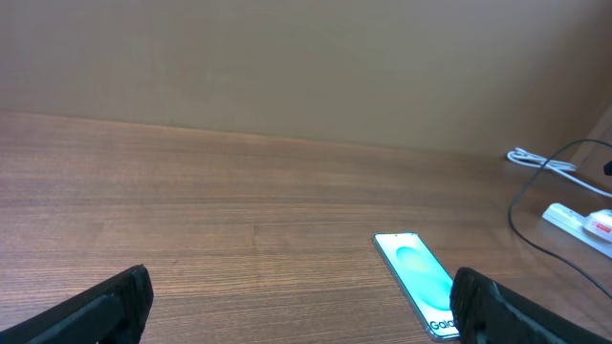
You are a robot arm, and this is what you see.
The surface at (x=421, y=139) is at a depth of 74 cm.
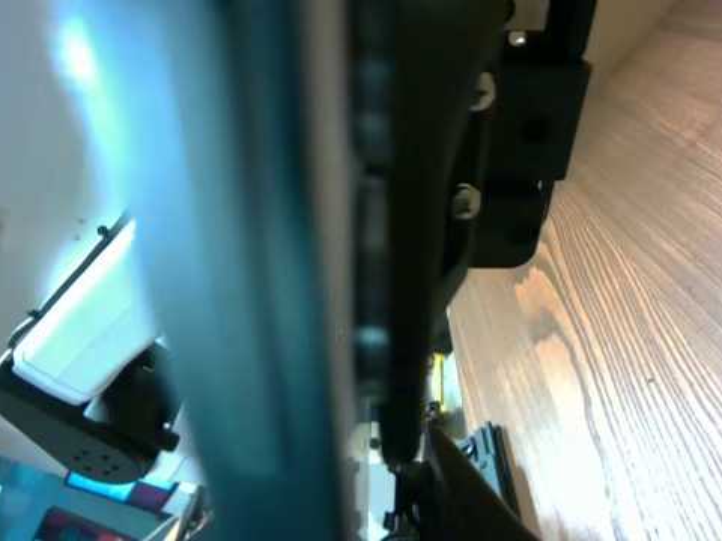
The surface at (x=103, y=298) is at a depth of 28 cm.
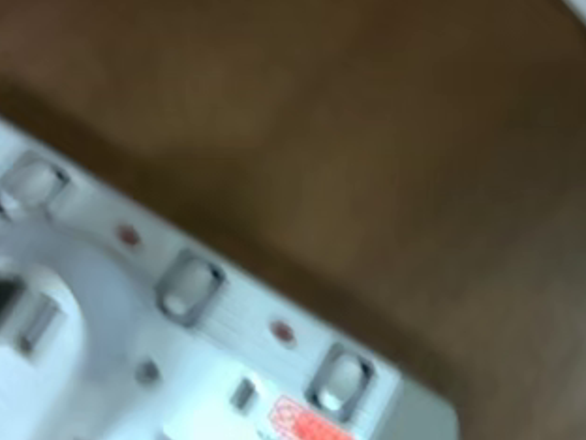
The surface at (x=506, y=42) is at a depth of 21 cm.
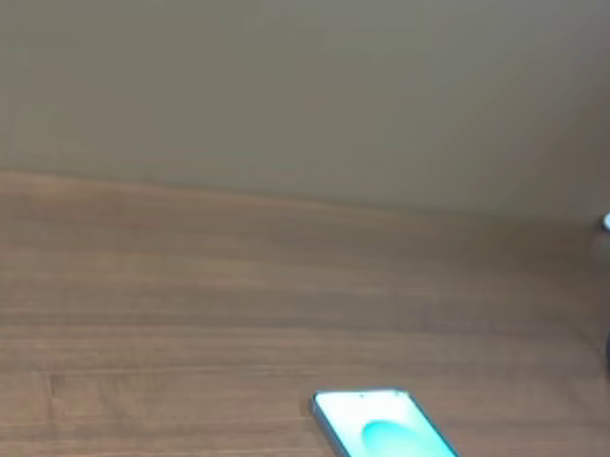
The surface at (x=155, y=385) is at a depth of 38 cm.
